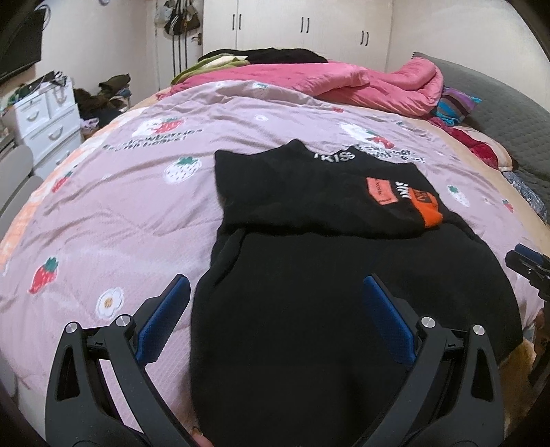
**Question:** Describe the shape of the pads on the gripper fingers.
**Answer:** Long strips with rounded ends

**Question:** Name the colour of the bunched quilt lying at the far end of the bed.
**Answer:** The bunched quilt is pink.

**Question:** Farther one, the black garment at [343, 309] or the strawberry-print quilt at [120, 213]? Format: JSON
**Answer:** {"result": "strawberry-print quilt"}

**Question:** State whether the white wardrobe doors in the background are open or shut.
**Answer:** The wardrobe doors are shut.

